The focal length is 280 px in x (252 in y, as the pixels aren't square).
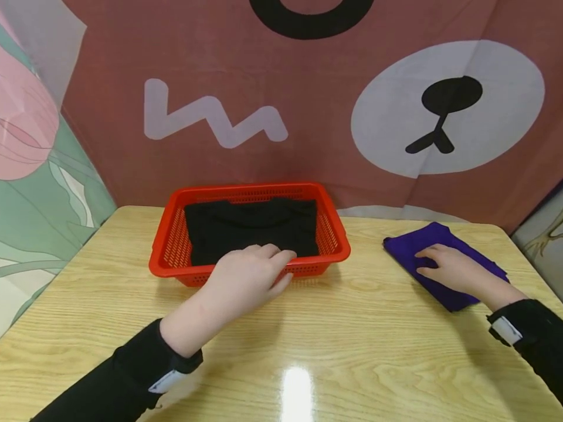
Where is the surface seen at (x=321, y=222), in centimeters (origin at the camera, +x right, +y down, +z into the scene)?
(8.9, 2.9, 61.2)

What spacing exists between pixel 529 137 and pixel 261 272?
56.7 centimetres

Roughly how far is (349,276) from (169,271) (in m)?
0.348

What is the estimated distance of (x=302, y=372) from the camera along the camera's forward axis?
426 millimetres

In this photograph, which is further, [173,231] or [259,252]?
[173,231]

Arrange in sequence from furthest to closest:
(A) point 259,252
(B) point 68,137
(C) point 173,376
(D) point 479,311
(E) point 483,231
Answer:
(E) point 483,231 > (B) point 68,137 > (D) point 479,311 > (A) point 259,252 > (C) point 173,376

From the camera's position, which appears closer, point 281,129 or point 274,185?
point 281,129

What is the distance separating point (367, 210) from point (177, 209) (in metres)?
0.458

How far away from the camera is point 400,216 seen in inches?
27.60

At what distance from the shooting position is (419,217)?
695mm

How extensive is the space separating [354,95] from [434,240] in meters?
0.402

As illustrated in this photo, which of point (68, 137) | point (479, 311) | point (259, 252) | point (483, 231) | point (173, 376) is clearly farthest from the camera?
point (483, 231)

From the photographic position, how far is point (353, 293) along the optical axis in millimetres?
540

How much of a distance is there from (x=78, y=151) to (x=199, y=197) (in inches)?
10.42

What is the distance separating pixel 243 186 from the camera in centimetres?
63.9

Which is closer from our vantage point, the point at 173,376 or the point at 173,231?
the point at 173,376

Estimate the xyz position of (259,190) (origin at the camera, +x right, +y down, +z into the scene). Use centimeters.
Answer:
(-5.1, -5.3, 64.9)

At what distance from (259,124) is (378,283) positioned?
0.430 metres

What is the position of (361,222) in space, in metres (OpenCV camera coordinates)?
(0.209, 0.033, 0.714)

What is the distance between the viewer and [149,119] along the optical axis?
0.559 meters

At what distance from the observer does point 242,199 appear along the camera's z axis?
0.657m

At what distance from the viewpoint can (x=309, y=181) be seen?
65.1 centimetres

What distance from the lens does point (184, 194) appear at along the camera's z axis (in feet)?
2.033
